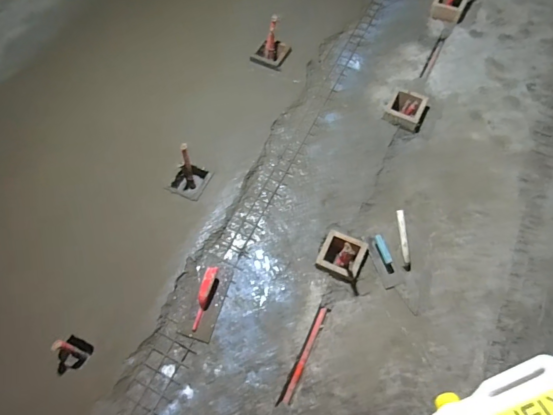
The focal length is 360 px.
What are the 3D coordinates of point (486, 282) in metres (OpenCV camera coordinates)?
(0.808, 0.287, 1.391)

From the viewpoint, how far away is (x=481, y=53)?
6.034 feet

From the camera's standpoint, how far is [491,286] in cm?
138.2

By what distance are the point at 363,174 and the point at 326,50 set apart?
716 millimetres

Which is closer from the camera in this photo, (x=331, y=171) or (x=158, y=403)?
(x=158, y=403)

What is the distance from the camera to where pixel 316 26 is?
1.911m

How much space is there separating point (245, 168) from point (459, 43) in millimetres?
1317

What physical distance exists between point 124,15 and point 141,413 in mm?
1832

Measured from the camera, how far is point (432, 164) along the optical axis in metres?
1.570

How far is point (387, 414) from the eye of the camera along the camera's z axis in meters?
1.177

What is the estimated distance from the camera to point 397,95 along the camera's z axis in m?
1.671

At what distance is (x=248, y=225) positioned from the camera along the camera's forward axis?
4.851ft

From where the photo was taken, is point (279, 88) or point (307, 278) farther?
point (279, 88)

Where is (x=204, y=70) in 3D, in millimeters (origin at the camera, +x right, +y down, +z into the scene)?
(-343, -650, 1720)

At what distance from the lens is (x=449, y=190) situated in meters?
1.518

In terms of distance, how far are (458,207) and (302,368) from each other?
2.945ft

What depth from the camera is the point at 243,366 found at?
127.2 cm

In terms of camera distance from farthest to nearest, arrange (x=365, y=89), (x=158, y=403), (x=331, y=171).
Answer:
(x=365, y=89), (x=331, y=171), (x=158, y=403)

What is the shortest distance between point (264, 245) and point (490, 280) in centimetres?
88.1

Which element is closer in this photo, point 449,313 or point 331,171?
point 449,313

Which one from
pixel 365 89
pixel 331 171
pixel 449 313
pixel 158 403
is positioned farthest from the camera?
pixel 365 89

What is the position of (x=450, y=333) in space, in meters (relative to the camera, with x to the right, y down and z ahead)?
(0.628, 0.454, 1.307)

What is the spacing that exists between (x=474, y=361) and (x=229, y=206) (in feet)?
3.480
